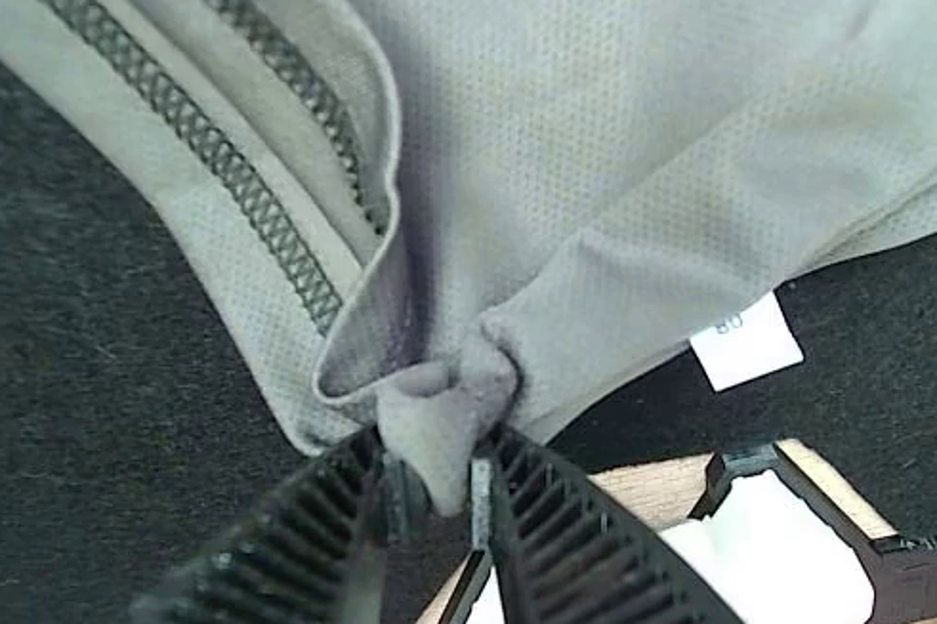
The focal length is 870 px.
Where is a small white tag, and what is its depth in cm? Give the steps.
Location: (749, 340)
Opposite edges: (702, 369), (787, 326)
Apparent size = √((787 - 702)² + (369 - 326)²) = 95 px
True size ≈ 1.9 cm
Distance = focal length · true size / apparent size = 870 · 1.9 / 95 = 17.4 cm
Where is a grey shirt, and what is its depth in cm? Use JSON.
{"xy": [598, 119], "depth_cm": 14.1}
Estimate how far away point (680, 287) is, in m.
0.153
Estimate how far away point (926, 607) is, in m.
0.230
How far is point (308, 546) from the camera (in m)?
0.099
